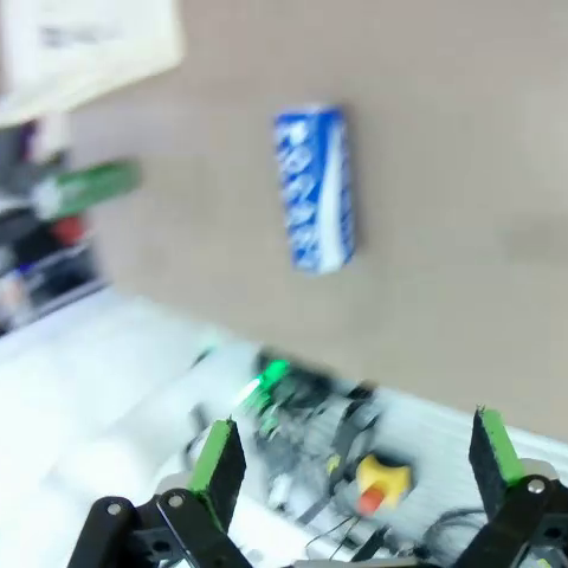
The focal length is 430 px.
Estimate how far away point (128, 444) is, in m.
0.590
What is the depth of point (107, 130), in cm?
58.2
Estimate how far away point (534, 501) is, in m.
0.090
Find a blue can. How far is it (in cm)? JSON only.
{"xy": [315, 191], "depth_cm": 34.3}
